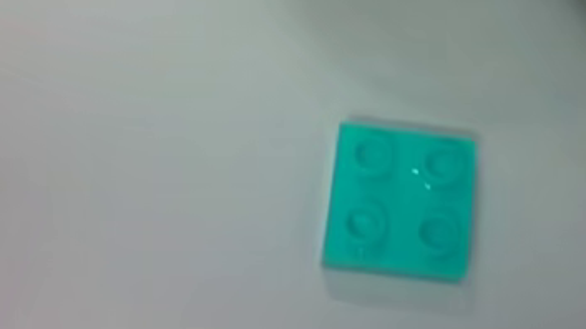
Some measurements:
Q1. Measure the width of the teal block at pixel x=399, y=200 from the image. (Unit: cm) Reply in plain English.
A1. It's about 3.3 centimeters across.

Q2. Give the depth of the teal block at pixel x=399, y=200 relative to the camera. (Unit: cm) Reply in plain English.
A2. 22.4 centimeters.

